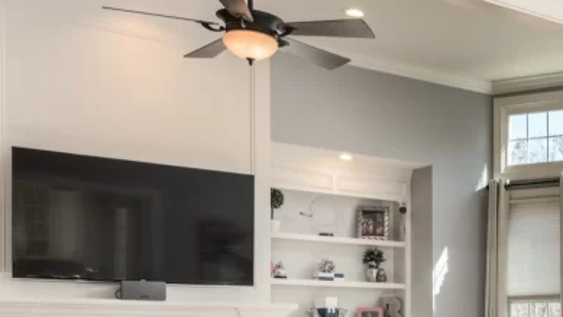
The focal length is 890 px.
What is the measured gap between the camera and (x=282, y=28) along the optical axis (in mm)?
5074

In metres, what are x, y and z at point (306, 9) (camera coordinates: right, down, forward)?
(0.18, -1.12, 6.65)

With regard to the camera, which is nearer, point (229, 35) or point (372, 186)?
point (229, 35)

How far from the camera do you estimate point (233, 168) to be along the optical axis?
683cm

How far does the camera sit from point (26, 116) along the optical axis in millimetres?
5894

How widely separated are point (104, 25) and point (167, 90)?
2.14 feet

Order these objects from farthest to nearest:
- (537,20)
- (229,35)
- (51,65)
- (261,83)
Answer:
(261,83) > (51,65) > (229,35) > (537,20)

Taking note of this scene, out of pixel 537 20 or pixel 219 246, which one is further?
pixel 219 246

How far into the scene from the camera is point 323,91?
7737 mm

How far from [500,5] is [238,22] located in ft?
6.05

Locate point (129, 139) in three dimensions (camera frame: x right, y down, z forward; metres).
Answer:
(-1.08, -0.13, 6.37)

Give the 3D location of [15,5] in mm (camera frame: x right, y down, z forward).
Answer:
(-1755, -1012, 5894)

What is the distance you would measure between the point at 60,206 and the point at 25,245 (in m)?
0.35

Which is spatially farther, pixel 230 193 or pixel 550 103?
pixel 550 103

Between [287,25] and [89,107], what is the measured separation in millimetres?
1825

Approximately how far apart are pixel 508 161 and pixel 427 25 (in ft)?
7.55

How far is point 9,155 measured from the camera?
5780 mm

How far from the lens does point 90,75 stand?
6217mm

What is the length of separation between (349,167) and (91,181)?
2968 mm

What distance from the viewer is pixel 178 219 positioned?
644 centimetres

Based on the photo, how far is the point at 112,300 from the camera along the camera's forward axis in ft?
19.3

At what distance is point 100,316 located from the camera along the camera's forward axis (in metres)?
5.90

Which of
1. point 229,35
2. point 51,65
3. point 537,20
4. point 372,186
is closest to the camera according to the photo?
point 537,20
